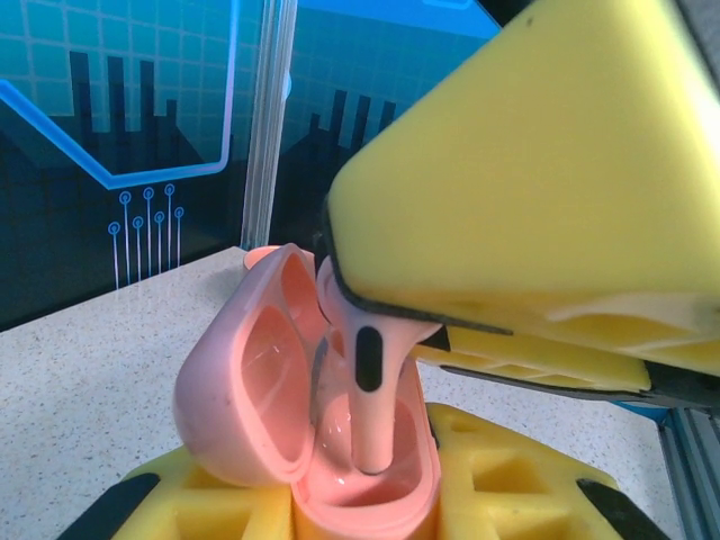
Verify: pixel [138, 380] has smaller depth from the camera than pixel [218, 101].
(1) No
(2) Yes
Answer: (2)
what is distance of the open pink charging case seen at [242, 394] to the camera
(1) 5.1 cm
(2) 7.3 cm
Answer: (1)
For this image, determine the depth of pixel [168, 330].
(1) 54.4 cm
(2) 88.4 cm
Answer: (1)
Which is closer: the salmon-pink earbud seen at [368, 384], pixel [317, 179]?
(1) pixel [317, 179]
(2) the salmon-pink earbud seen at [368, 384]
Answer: (2)
